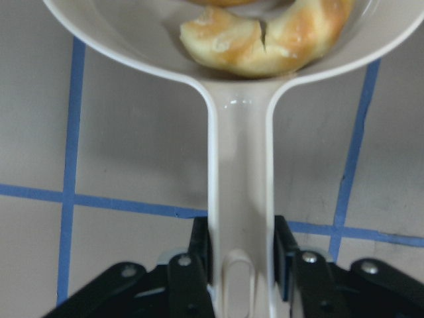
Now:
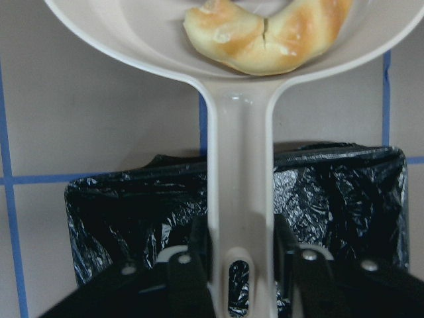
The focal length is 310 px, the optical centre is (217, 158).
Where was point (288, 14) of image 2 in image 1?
moved
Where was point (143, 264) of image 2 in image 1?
on the gripper
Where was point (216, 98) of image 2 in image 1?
moved
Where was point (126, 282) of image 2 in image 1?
on the gripper
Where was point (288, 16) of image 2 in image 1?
moved
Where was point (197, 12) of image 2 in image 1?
moved
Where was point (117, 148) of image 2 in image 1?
out of view
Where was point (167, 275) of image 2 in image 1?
on the gripper
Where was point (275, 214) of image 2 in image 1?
on the gripper
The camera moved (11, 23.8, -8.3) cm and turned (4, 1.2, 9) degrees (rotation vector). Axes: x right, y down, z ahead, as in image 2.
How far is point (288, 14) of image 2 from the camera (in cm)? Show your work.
In image 1: it moved, so can't triangulate
Estimated depth ≈ 16.7 cm
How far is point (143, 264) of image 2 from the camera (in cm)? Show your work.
In image 1: it moves with the camera, so can't triangulate
Estimated depth ≈ 10.0 cm
